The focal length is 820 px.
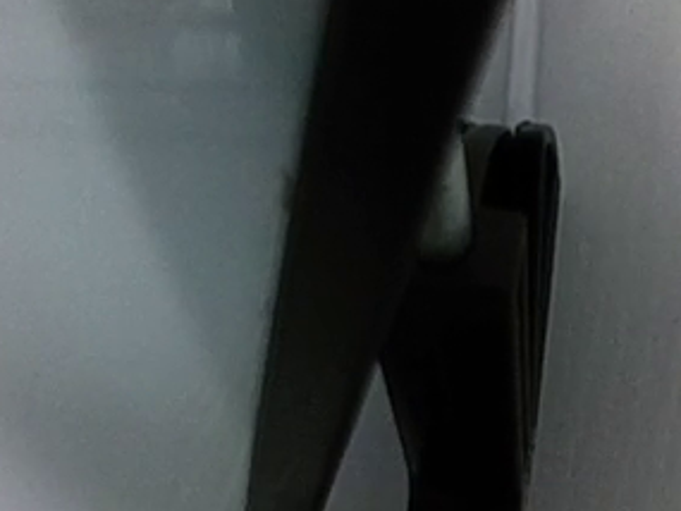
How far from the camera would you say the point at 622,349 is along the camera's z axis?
10.7 centimetres

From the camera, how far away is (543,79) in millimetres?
118

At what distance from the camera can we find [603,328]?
0.354 ft

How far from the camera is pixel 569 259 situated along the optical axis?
0.365ft

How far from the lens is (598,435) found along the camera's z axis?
0.104m

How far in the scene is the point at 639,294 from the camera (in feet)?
0.355

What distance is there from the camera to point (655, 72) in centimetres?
11.6

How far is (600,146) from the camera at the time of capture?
114 millimetres

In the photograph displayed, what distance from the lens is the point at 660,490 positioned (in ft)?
0.331
